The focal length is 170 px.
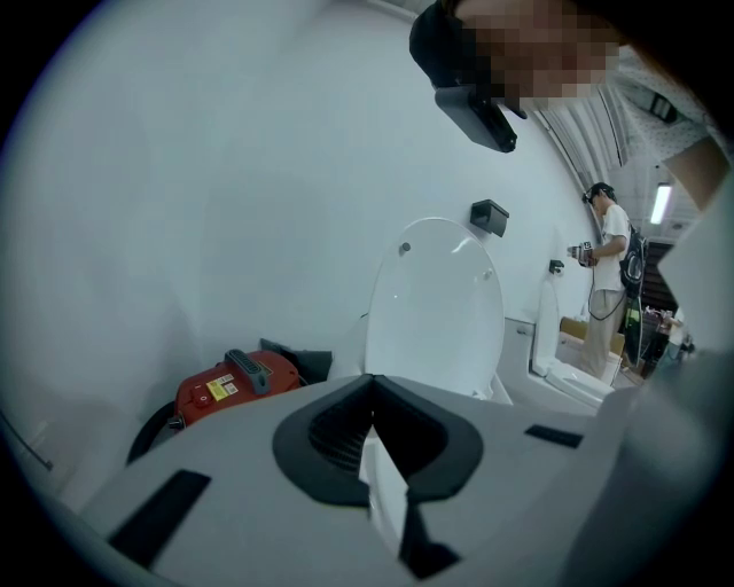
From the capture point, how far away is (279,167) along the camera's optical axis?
47.9 centimetres

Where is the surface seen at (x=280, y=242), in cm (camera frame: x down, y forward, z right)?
(-16.3, 52.5, -29.3)

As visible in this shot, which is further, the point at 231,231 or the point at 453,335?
the point at 231,231

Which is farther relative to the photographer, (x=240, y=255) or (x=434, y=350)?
(x=240, y=255)

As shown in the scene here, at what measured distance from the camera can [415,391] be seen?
7.9 centimetres

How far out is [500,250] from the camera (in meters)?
0.801

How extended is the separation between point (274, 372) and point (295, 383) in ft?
0.183

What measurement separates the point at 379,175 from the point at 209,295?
746 millimetres

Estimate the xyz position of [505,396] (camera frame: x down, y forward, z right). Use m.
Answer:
(0.259, 0.324, 0.336)

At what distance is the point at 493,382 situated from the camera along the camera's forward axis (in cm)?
35.8

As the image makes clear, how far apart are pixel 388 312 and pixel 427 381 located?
0.169 metres

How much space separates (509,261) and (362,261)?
86.9 cm

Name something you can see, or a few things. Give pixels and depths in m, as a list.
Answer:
- raised white toilet lid (436,304): 0.314 m
- grey handle (256,380): 0.264 m

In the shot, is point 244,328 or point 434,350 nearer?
point 434,350

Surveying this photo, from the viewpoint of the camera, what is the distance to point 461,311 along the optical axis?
342 mm

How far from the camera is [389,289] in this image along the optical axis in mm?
267

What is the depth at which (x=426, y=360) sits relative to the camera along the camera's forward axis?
30.2 cm

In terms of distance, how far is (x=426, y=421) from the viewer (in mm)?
59
